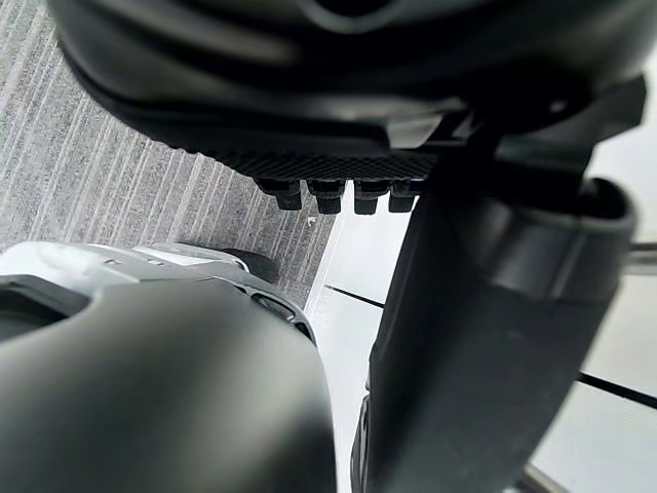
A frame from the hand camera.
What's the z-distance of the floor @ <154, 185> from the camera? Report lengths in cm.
55.8 centimeters
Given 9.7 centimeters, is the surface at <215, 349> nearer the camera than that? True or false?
true
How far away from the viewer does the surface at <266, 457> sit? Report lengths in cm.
6.4 centimeters
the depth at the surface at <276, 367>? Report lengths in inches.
3.7 inches
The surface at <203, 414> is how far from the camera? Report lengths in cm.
6.2 centimeters
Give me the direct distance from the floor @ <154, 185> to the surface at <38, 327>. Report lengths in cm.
56.8 centimeters
